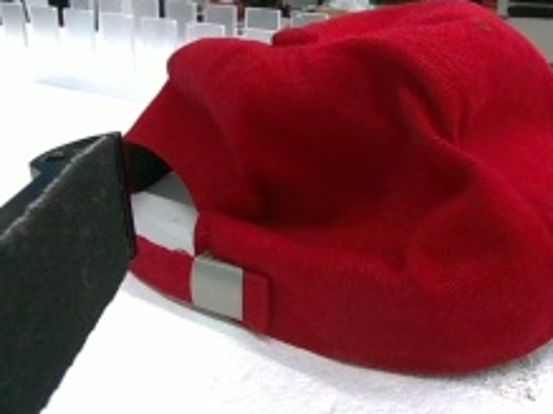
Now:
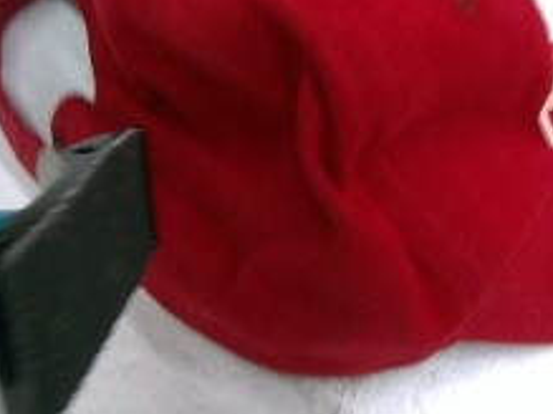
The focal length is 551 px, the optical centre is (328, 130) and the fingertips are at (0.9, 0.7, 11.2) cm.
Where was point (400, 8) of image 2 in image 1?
[445, 30]
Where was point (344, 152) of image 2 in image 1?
[450, 121]
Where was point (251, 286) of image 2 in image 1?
[420, 262]
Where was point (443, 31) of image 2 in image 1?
[477, 37]
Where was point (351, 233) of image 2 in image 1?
[484, 175]
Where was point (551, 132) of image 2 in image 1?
out of view
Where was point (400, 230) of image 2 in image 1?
[510, 188]
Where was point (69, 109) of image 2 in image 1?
[206, 220]
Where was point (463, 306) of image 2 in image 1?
out of view
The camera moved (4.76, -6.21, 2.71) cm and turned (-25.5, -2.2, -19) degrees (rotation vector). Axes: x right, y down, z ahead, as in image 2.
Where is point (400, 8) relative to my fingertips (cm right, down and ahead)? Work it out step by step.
Match in image 1: (445, 30)
Lens distortion: small
With the camera's turn undone = (445, 30) rotated by (25.5, 2.2, 19) degrees = (569, -202)
Disparity in y = -202 − 8 = -210 px
Pixels from centre = -202 − 130 = -332 px
Depth = (focal length × move down − pixels from centre × move ahead) / disparity = (551 × (-6.21) − (-332) × 2.71) / (-210) = (-3421.71 − (-899.72)) / (-210) = -2521.99 / (-210) = 12.0 cm
Right of the camera = (x − centre x) × depth / focal length = (400 − 328) × 12.0 / 551 = 1.6 cm
Down from the camera = (y − centre y) × depth / focal length = (8 − 130) × 12.0 / 551 = -2.7 cm
Offset = (right, down, depth) − fingertips = (1.6, -2.7, 12.0) − (0.9, 0.7, 11.2) = (0.7, -3.4, 0.8) cm
Between the fingers? no
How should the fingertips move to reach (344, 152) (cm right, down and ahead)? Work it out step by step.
Match in image 1: (450, 121)
Lens distortion: small
With the camera's turn undone = (450, 121) rotated by (25.5, 2.2, 19) degrees = (525, -89)
Disparity in y = -89 − 152 = -241 px
Pixels from centre = -89 − 130 = -219 px
Depth = (focal length × move down − pixels from centre × move ahead) / disparity = (551 × (-6.21) − (-219) × 2.71) / (-241) = (-3421.71 − (-593.49)) / (-241) = -2828.22 / (-241) = 11.7 cm
Right of the camera = (x − centre x) × depth / focal length = (344 − 328) × 11.7 / 551 = 0.3 cm
Down from the camera = (y − centre y) × depth / focal length = (152 − 130) × 11.7 / 551 = 0.5 cm
Offset = (right, down, depth) − fingertips = (0.3, 0.5, 11.7) − (0.9, 0.7, 11.2) = (-0.6, -0.2, 0.5) cm
Between the fingers? yes
